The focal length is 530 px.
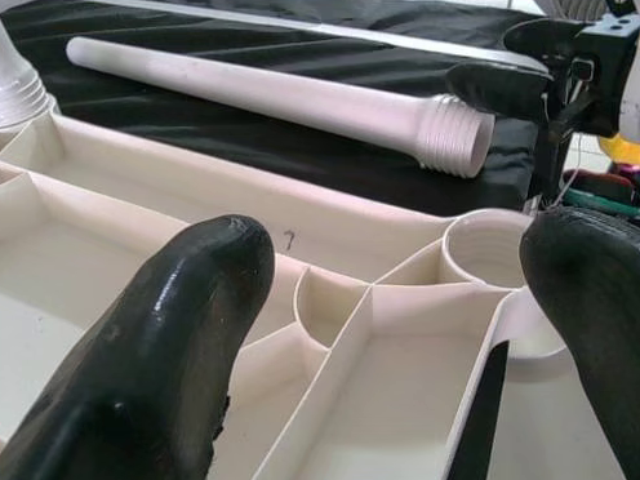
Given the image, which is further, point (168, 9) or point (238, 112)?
point (168, 9)

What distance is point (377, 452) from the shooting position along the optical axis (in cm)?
20.9

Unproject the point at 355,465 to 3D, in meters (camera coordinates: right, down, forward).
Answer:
(0.014, 0.088, 0.207)

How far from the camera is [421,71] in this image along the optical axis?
0.504 meters

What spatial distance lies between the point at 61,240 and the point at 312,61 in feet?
1.018

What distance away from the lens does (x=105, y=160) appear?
355 millimetres

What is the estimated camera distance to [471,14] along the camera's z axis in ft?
1.959

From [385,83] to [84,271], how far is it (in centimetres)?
31.4

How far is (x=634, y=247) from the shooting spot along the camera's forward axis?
0.072 metres

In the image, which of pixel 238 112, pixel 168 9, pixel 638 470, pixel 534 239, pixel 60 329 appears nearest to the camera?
pixel 638 470

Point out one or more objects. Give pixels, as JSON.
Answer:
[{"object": "empty socket", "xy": [487, 253]}]

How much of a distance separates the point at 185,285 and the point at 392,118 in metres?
0.308

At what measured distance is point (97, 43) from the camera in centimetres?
48.7

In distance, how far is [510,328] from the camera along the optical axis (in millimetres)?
234

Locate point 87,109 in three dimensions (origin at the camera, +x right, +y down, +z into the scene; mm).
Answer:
(-197, -112, 451)

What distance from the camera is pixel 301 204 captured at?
0.305 m

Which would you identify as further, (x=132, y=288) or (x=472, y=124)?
(x=472, y=124)

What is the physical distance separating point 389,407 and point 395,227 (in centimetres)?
9.9
